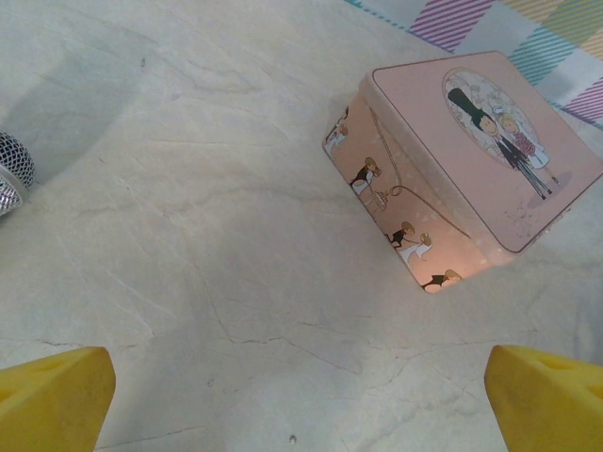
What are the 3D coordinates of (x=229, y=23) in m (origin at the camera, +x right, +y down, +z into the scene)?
(-0.070, -0.213, 0.383)

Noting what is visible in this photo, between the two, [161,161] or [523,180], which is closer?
[161,161]

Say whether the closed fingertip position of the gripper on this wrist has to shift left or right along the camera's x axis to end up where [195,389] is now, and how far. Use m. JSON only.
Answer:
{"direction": "left", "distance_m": 0.059}

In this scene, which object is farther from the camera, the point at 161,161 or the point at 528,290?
the point at 528,290

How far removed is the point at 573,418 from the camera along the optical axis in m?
0.066

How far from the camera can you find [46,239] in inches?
8.58

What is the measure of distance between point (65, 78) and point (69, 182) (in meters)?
0.092

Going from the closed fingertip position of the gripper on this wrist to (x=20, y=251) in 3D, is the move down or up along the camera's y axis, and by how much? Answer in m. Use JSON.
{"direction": "up", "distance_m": 0.021}

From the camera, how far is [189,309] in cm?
23.3

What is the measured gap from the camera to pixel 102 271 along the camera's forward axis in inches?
8.75

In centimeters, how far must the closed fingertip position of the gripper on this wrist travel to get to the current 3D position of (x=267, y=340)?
15.7

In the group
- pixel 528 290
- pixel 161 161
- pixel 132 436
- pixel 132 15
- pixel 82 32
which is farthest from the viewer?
pixel 528 290

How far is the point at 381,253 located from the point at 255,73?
0.211m

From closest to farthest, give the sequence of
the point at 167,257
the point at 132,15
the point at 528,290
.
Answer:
the point at 167,257
the point at 132,15
the point at 528,290

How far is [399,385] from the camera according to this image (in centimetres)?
26.8

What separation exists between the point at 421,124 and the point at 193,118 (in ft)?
0.598

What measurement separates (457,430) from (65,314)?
275 mm

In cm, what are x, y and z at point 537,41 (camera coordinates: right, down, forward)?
(38.2, -29.4, 57.9)

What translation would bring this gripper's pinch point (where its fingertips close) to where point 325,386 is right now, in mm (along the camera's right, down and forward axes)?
(19, 71, 152)

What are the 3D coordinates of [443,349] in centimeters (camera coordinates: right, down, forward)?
(11.9, 9.9, 29.8)

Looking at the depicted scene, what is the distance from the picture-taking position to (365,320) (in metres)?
0.281

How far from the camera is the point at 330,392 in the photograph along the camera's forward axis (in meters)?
0.245

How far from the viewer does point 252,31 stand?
0.392 m

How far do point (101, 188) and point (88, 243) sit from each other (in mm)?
41

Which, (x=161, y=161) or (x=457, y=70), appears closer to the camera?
(x=161, y=161)

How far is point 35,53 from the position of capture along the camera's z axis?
273 mm

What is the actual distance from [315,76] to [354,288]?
238mm
